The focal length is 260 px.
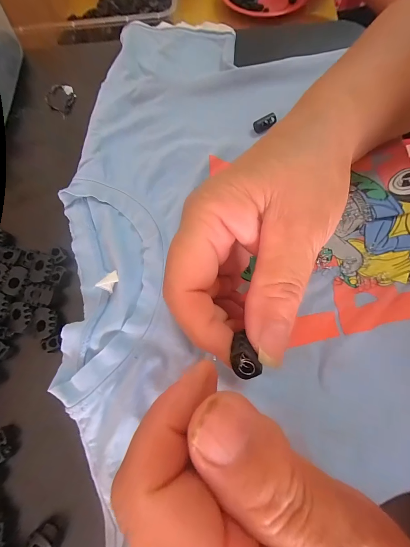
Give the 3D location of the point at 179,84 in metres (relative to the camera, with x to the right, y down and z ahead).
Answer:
(-0.024, -0.175, 0.239)

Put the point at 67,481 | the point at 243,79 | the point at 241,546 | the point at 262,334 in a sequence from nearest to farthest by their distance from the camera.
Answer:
1. the point at 241,546
2. the point at 262,334
3. the point at 67,481
4. the point at 243,79

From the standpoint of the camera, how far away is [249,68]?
9.06 inches

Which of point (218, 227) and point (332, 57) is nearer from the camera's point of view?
point (218, 227)

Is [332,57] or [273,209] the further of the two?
[332,57]

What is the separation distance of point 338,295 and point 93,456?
18.9 centimetres

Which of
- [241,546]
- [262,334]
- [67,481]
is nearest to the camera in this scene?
[241,546]

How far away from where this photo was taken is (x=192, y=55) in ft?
0.81

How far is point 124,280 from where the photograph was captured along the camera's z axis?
0.616ft

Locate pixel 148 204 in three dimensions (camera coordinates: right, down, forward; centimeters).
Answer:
(-4.5, -5.6, 20.8)

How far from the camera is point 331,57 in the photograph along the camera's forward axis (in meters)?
0.23

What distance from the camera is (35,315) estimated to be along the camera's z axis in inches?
7.18

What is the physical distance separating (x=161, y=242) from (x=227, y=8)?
26.53 inches

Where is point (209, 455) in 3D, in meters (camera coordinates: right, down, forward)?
(0.001, 0.047, 0.067)

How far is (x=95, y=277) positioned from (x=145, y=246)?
4.4cm

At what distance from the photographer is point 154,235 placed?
0.20 meters

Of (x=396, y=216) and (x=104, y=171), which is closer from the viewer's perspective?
(x=396, y=216)

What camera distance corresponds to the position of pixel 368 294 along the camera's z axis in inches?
6.94

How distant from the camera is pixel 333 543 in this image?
62 millimetres

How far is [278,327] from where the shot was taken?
0.340ft

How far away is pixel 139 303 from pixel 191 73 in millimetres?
219

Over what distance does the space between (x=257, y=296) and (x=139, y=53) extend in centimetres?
27.9

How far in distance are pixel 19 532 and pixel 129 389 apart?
0.337 ft
